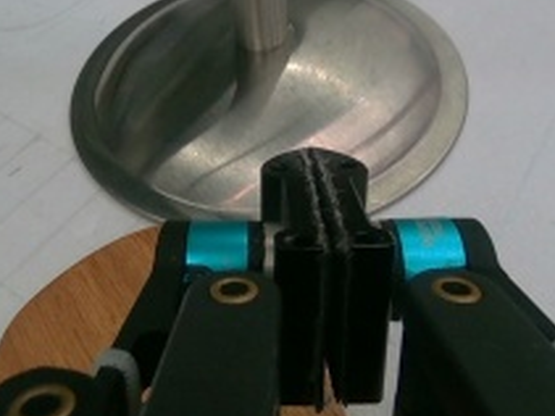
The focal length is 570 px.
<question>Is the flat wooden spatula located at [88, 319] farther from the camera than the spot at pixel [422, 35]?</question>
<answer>No.</answer>
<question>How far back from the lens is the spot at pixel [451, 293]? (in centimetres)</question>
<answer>Approximately 6.7 cm.</answer>
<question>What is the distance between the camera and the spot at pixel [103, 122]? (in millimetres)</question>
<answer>Approximately 203 mm.</answer>
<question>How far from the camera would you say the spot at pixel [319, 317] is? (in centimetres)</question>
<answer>Approximately 7.4 cm.</answer>
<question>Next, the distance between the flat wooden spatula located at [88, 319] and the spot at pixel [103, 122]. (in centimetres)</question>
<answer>Approximately 8.1 cm.</answer>
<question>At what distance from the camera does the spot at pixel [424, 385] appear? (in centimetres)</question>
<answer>Approximately 6.6 cm.</answer>
